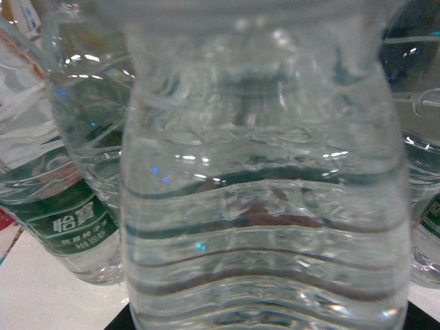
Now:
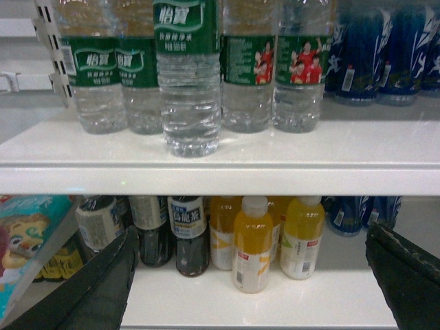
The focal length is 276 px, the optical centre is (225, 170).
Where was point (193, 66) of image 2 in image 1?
out of view
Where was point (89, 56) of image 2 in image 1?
[56, 220]
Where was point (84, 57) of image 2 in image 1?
[46, 224]
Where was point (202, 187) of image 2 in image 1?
out of view
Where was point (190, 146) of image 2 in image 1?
out of view
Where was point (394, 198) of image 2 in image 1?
out of view
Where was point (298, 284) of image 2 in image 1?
out of view
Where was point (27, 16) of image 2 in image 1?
out of view
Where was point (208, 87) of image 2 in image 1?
out of view
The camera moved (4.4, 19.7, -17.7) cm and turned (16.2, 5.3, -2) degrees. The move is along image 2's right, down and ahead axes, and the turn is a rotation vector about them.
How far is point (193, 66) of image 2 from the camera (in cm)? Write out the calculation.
Match in image 1: out of view, so can't triangulate
Depth by eye: about 25.0 cm
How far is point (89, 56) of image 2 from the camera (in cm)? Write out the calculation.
Match in image 1: (56, 220)
Lens distortion: small
Without the rotation = (56, 220) rotated by (-16.2, -5.3, 2) degrees = (-5, 307)
Disparity in y = 307 - 56 = 251 px
Pixels from centre = 307 - 170 = 137 px
Depth = (focal length * move down - pixels from centre * move ahead) / disparity = (276 * 19.7 - 137 * (-17.7)) / 251 = (5437.2 - (-2424.9)) / 251 = 7862.1 / 251 = 31.3 cm
